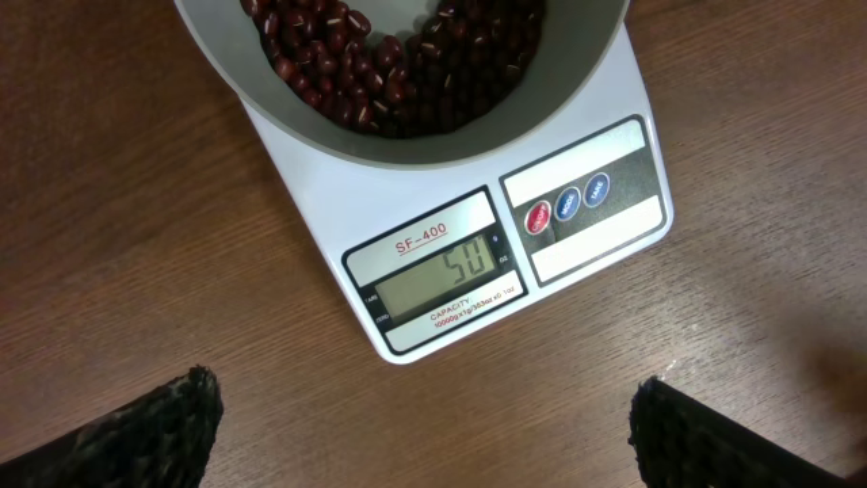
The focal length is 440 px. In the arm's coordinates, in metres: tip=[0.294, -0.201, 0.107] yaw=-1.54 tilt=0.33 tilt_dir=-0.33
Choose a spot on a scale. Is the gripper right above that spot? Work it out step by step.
Scale: pixel (453, 243)
Where the gripper would land: (405, 289)
Error right in the picture ≈ 0.021 m
Error up in the picture ≈ 0.020 m
Picture right, in the arm's axes = (cos(yaw), sin(yaw)) = (cos(-1.54), sin(-1.54)) = (0.031, -1.000)
Picture up, in the arm's axes = (-sin(yaw), cos(yaw)) = (1.000, 0.031)
Move = error right × picture right + error up × picture up = 0.021 × (0.031, -1.000) + 0.020 × (1.000, 0.031) = (0.021, -0.020) m
Target = tip + move = (0.294, -0.201) + (0.021, -0.020) = (0.315, -0.221) m
Distance to move = √(0.021² + (-0.020)²) = 0.029 m
Lined up (within 0.02 m)? 0.029 ≥ 0.02, so no
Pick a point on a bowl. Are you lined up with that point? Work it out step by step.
Bowl: pixel (588, 35)
Where the gripper would land: (405, 289)
Error right in the picture ≈ 0.055 m
Error up in the picture ≈ 0.092 m
Picture right, in the arm's axes = (cos(yaw), sin(yaw)) = (cos(-1.54), sin(-1.54)) = (0.031, -1.000)
Picture up, in the arm's axes = (-sin(yaw), cos(yaw)) = (1.000, 0.031)
Move = error right × picture right + error up × picture up = 0.055 × (0.031, -1.000) + 0.092 × (1.000, 0.031) = (0.094, -0.052) m
Target = tip + move = (0.294, -0.201) + (0.094, -0.052) = (0.388, -0.253) m
Distance to move = √(0.094² + (-0.052)²) = 0.107 m
Lined up (within 0.02 m)? 0.107 ≥ 0.02, so no
